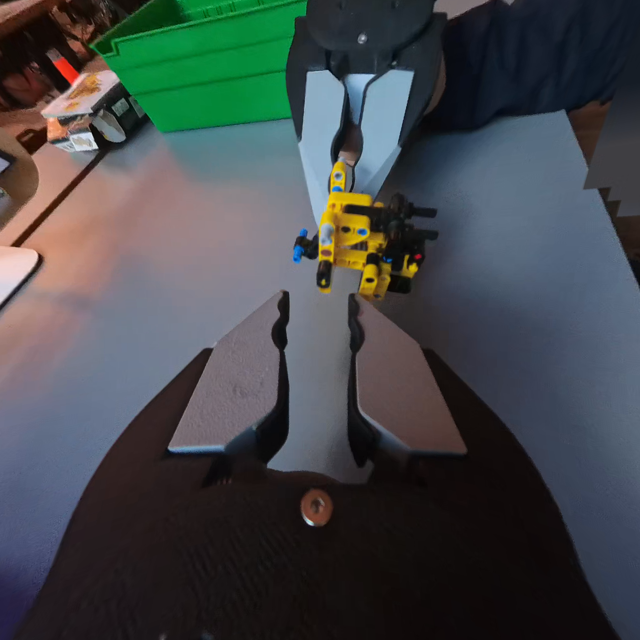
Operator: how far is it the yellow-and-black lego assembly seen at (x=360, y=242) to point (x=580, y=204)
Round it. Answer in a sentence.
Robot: Point (x=580, y=204) lies at a distance from the yellow-and-black lego assembly seen at (x=360, y=242) of about 19 centimeters.
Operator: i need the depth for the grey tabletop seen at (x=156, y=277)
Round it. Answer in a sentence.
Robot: In this image, the depth of the grey tabletop seen at (x=156, y=277) is roughly 25 centimeters.
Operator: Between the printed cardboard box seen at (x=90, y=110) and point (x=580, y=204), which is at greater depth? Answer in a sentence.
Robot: Comparing point (x=580, y=204) and the printed cardboard box seen at (x=90, y=110), the more distant object is the printed cardboard box seen at (x=90, y=110).
